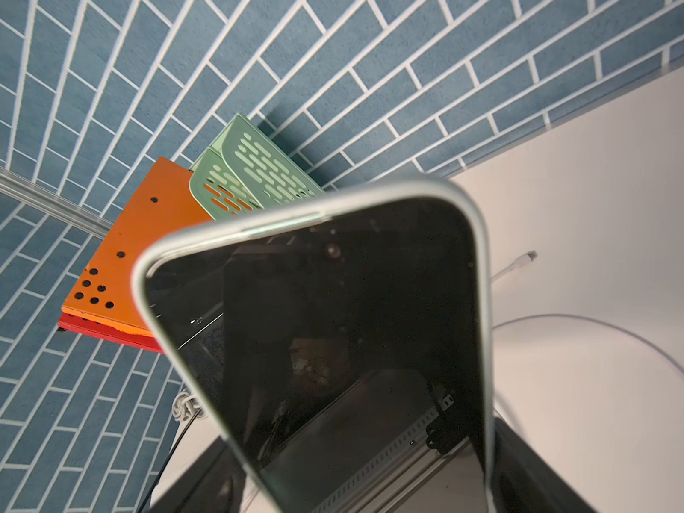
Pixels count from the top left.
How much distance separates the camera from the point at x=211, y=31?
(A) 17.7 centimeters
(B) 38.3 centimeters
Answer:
B
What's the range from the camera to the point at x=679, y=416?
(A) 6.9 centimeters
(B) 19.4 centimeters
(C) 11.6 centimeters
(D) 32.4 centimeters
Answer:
B
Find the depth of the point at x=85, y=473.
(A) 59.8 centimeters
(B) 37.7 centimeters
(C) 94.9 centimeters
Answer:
A
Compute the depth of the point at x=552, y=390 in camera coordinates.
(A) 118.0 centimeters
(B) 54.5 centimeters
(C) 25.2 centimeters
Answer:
C
